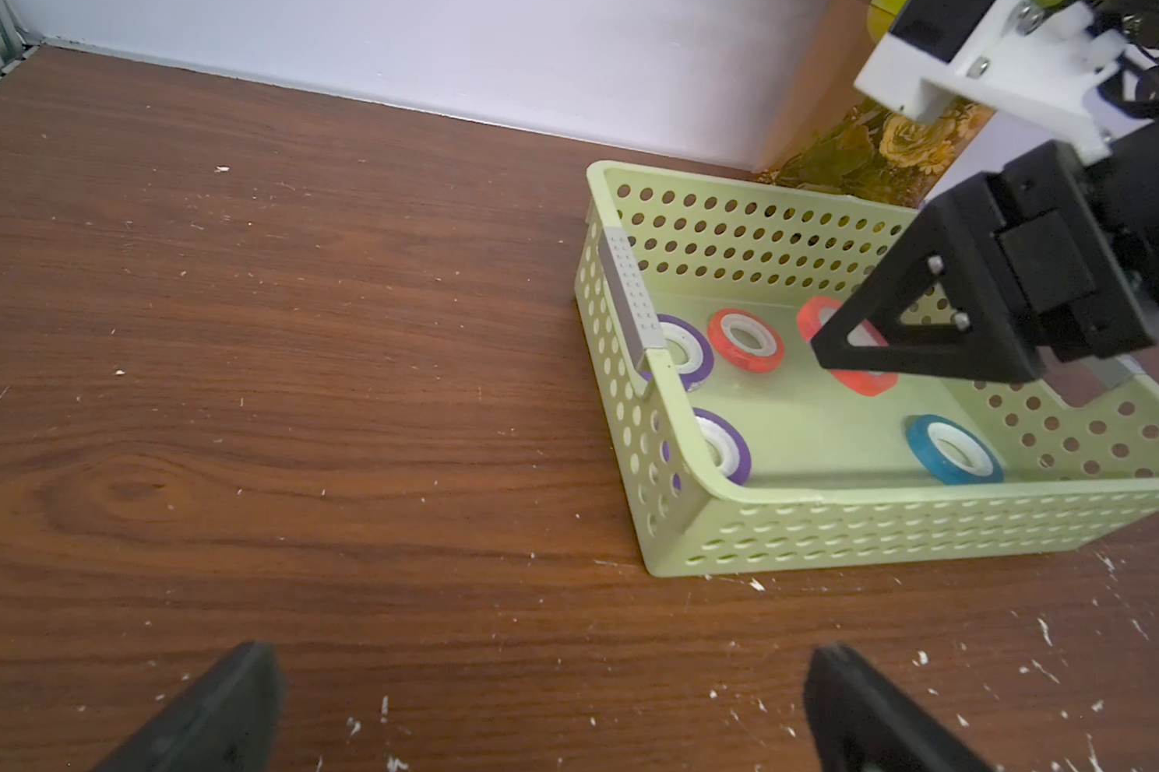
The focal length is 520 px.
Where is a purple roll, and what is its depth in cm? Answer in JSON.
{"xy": [681, 332], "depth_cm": 34.2}
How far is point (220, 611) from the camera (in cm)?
19.3
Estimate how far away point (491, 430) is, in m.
0.273
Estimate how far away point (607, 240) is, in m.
0.259
